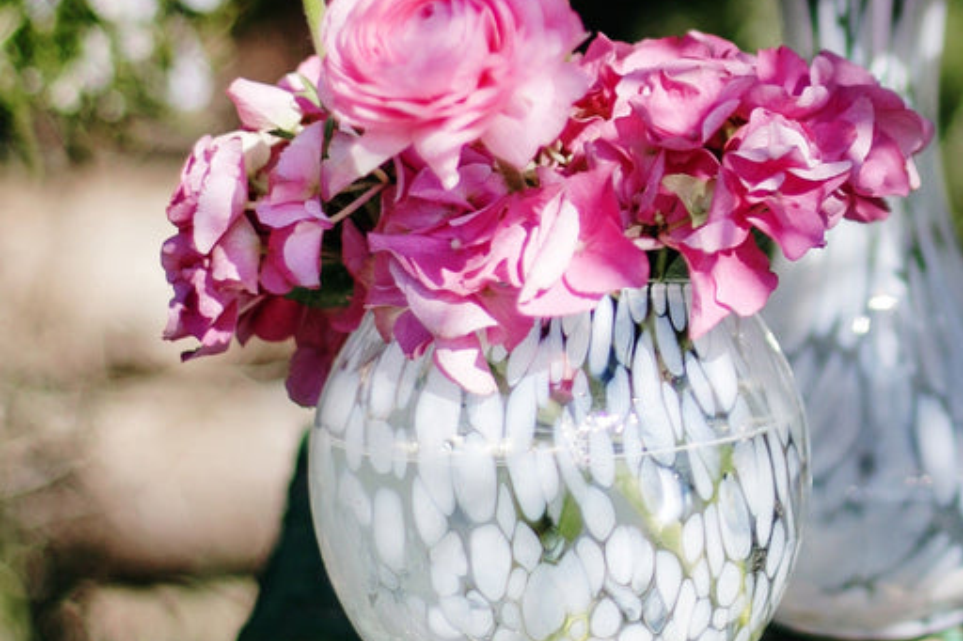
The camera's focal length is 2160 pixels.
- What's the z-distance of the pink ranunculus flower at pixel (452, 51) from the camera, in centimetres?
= 52.6
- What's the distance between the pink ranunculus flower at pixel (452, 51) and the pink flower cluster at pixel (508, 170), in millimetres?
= 50
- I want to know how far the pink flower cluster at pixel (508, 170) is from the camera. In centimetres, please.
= 56.6
